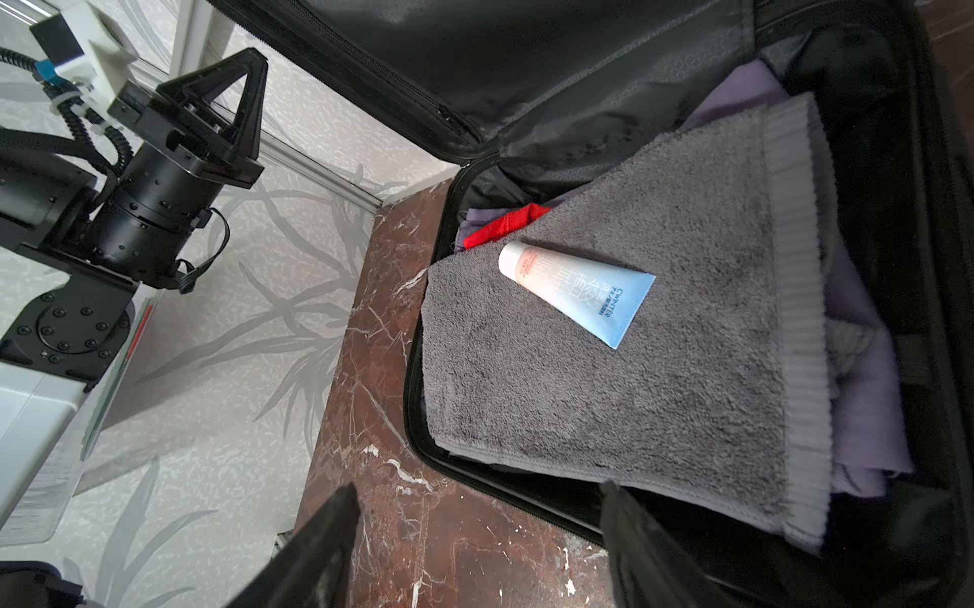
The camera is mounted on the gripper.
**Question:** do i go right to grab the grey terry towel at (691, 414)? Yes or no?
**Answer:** Yes

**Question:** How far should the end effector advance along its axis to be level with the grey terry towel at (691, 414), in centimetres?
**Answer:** 8.8 cm

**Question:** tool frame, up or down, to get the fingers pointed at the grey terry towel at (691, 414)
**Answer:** Down

